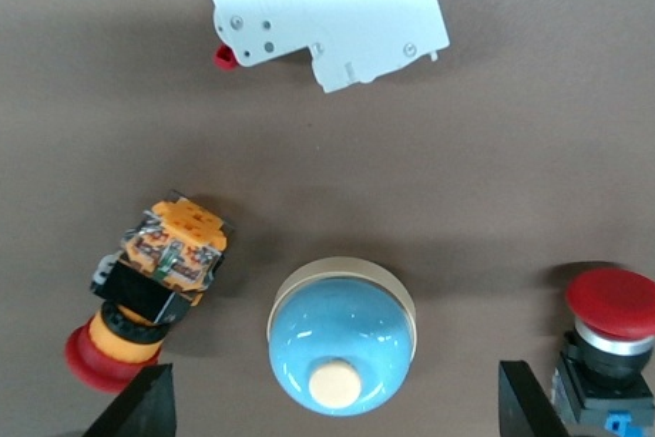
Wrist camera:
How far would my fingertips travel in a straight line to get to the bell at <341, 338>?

approx. 43 mm

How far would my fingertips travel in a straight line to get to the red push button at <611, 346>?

approx. 106 mm

